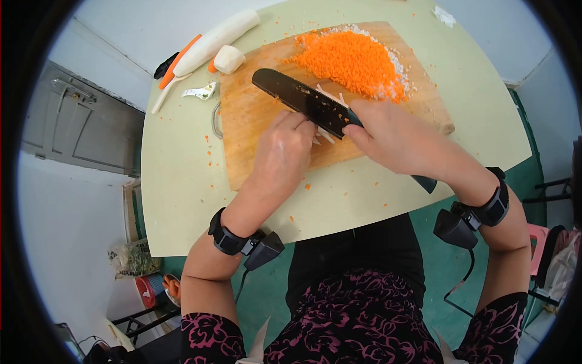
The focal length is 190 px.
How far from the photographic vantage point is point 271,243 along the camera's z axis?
235 mm

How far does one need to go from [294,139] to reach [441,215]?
177 mm

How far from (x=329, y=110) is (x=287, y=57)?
17.6 centimetres

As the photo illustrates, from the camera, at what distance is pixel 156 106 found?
13.67 inches

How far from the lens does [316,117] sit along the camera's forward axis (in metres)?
0.240

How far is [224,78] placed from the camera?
30.6 centimetres

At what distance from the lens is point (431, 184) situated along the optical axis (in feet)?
0.576

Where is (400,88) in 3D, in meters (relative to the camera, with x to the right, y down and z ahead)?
(0.153, -0.149, 0.236)

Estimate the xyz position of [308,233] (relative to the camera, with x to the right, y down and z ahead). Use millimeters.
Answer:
(8, 72, 265)

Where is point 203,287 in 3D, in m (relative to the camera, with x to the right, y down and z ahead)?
(-0.141, 0.147, 0.205)

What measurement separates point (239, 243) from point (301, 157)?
0.445ft

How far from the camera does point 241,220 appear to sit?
0.695 ft

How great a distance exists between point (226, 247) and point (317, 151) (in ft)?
0.587

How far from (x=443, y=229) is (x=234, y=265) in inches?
10.67

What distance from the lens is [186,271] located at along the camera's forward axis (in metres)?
0.228

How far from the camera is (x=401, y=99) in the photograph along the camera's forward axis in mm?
239

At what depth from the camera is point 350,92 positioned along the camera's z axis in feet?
0.839
